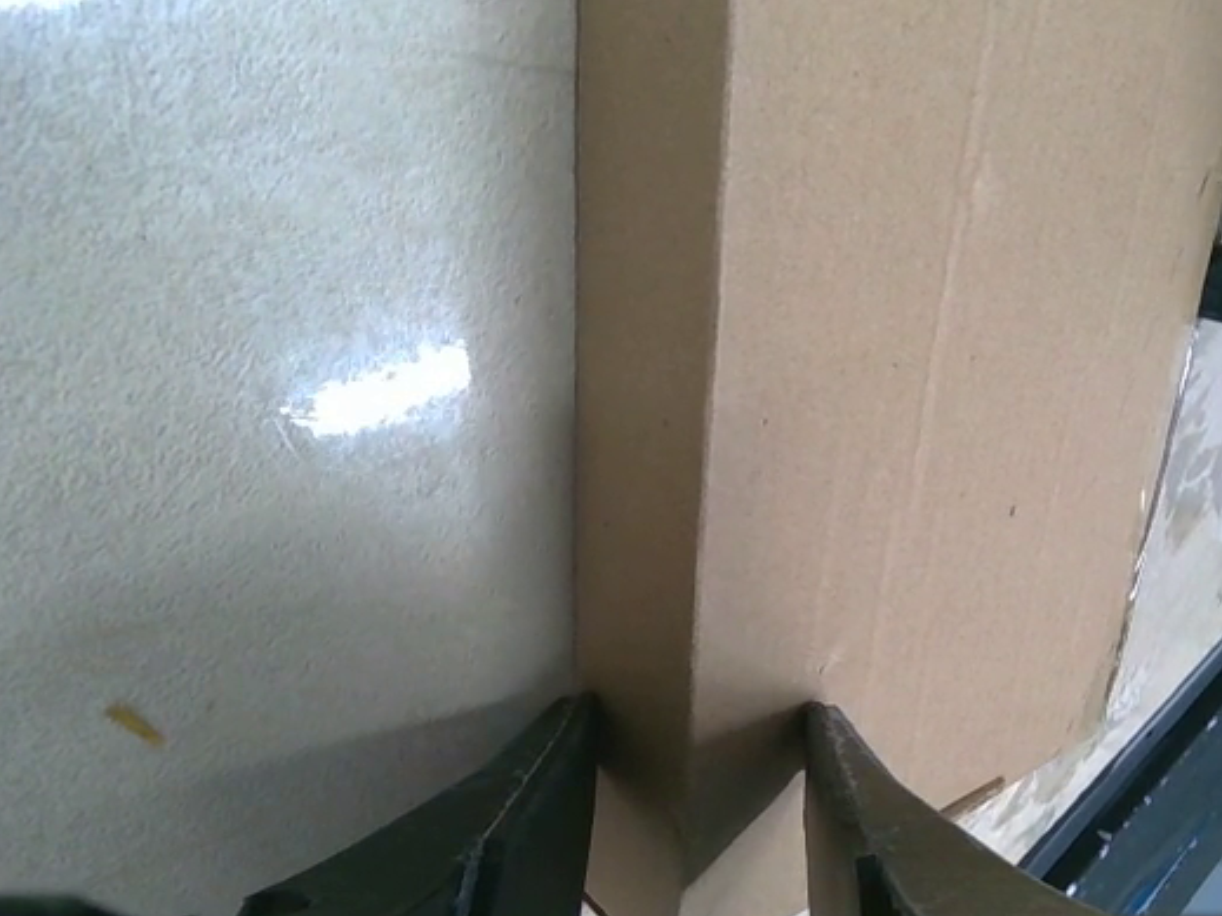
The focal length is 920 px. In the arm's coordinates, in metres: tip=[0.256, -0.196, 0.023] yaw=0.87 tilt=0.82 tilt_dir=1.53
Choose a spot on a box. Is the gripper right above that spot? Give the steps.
Box: at (898, 231)
Spot straight below the gripper: (696, 719)
Error right in the image ≈ 0.023 m
Error up in the image ≈ 0.074 m
Image right, in the arm's axes = (cos(yaw), sin(yaw)) = (cos(0.87), sin(0.87)) = (0.645, 0.764)
Image up, in the arm's axes = (-sin(yaw), cos(yaw)) = (-0.764, 0.645)
Move = error right * image right + error up * image up = 0.023 * (0.645, 0.764) + 0.074 * (-0.764, 0.645) = (-0.042, 0.065) m
Goal = tip + move = (0.256, -0.196) + (-0.042, 0.065) = (0.214, -0.131) m
Length of the move = sqrt((-0.042)^2 + 0.065^2) = 0.077 m
Lined up (within 0.02 m)? 0.077 >= 0.02, so no
